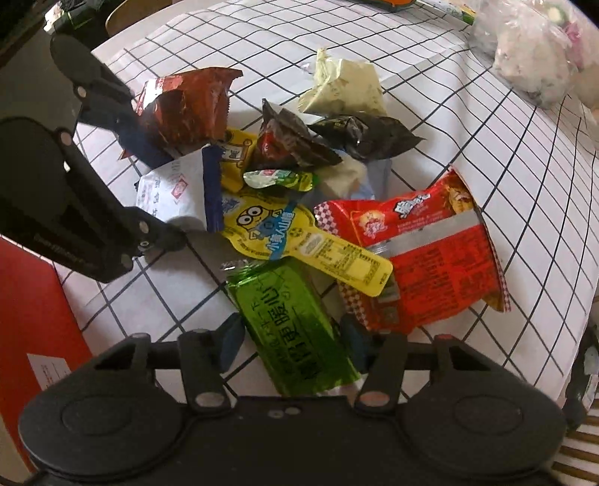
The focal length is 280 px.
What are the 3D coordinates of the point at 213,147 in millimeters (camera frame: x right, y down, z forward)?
(-55, -73, 174)

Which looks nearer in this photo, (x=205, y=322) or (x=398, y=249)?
(x=398, y=249)

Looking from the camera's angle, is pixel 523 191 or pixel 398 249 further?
pixel 523 191

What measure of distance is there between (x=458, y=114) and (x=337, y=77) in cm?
14.9

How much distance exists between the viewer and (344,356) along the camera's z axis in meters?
0.14

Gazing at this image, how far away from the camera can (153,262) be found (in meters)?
0.18

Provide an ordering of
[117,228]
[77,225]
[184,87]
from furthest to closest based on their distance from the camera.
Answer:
[184,87] > [117,228] > [77,225]

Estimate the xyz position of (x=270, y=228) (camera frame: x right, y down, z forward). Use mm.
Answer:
(-14, -15, 164)

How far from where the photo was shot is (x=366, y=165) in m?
0.18

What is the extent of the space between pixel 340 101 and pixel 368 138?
2.27 inches

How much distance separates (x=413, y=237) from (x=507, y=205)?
0.14 m

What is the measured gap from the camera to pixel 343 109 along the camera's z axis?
0.638ft

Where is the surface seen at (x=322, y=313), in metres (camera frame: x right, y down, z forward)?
(0.015, 0.032, 0.146)

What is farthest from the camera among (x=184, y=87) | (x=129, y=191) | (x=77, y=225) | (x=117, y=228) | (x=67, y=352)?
(x=129, y=191)

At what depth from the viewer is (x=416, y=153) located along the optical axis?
8.13 inches

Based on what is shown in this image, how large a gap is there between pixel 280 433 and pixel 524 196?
291 mm

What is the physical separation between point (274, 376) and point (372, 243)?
0.294ft

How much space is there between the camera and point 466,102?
0.778 ft

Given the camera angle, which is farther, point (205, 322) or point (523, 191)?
point (523, 191)

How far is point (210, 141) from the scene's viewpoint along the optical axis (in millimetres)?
184

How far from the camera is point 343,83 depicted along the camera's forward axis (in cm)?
18.0

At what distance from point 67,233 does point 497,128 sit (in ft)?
1.22

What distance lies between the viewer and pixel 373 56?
25.5 centimetres
